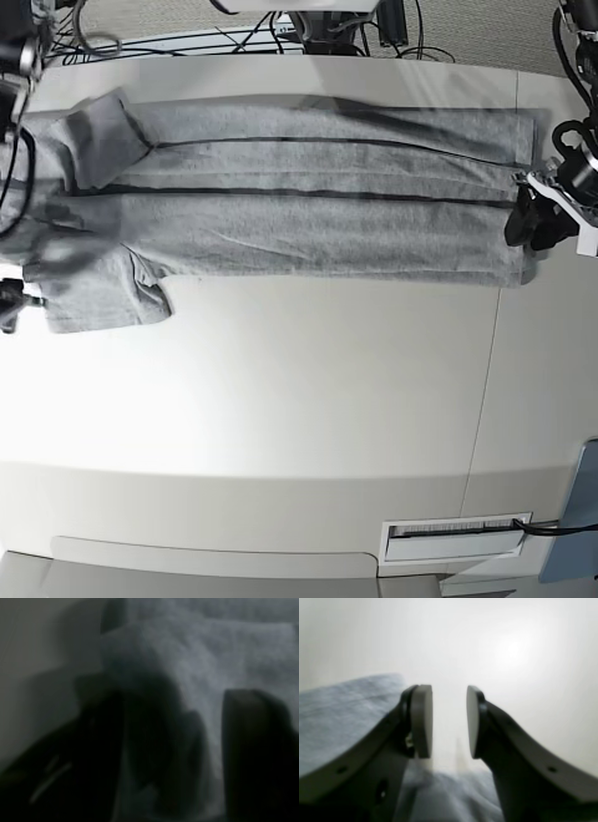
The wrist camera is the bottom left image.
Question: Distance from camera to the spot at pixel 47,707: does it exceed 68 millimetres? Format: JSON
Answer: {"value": true}

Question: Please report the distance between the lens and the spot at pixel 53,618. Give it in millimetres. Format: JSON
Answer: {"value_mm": 140}

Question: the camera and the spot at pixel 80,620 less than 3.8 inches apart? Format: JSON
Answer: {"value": false}

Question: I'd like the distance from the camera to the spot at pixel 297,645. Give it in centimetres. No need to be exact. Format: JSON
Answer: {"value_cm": 14}

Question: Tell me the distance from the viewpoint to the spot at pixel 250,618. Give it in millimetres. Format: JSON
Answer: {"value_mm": 145}

